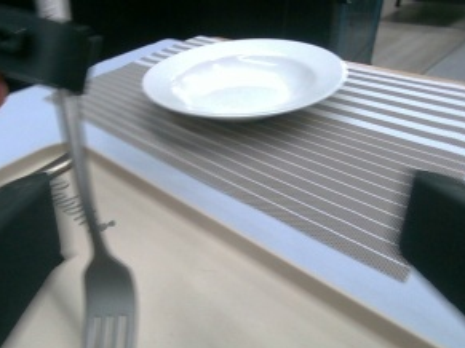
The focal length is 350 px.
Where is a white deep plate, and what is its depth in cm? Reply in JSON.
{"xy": [253, 79], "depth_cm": 41.8}
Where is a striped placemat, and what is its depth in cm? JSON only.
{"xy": [313, 163], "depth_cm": 28.9}
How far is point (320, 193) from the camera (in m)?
0.260
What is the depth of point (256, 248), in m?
0.209
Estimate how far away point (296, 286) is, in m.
0.193
